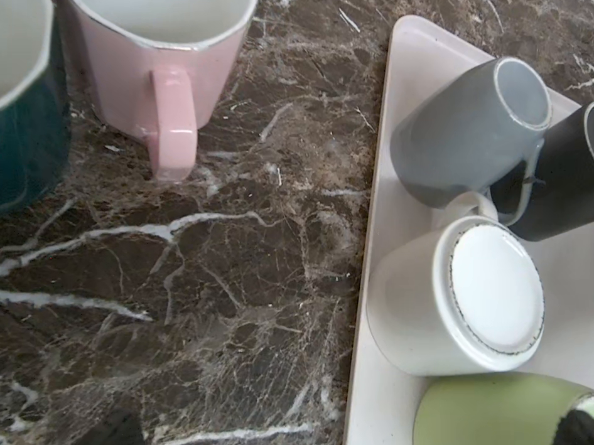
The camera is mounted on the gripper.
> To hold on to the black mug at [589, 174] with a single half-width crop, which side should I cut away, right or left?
left
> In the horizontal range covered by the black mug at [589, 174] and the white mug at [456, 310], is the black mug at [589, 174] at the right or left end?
right
